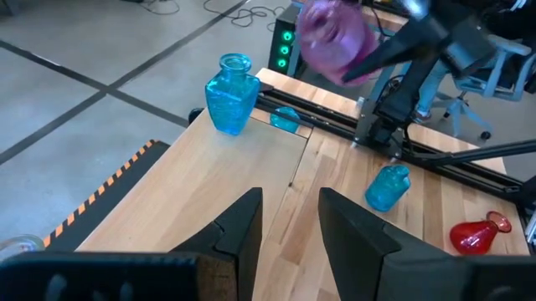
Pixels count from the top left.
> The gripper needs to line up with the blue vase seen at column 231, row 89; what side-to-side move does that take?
left 2.7 in
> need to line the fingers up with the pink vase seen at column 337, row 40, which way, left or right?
right
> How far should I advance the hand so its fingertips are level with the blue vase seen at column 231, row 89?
12.4 in
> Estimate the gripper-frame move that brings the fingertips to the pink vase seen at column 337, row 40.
right 1.7 in, up 2.6 in, forward 5.4 in
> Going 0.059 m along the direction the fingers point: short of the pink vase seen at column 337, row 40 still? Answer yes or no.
yes
